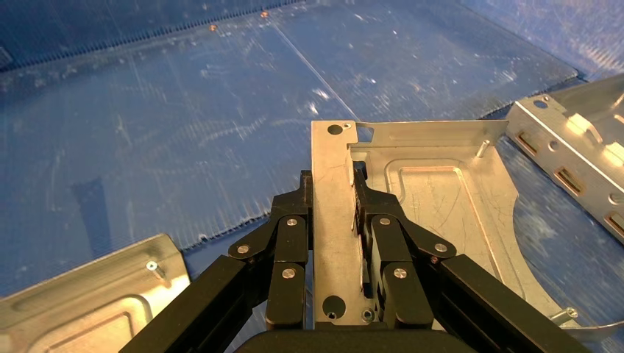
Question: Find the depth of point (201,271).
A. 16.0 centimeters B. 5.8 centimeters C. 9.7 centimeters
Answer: A

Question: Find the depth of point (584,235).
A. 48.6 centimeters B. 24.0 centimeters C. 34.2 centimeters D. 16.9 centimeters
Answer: D

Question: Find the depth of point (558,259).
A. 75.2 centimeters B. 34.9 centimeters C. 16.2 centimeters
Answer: C

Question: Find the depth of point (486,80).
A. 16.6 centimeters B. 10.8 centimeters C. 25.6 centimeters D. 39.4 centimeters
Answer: C

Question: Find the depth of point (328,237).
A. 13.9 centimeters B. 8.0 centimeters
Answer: A

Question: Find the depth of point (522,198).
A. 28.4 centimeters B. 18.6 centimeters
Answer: B

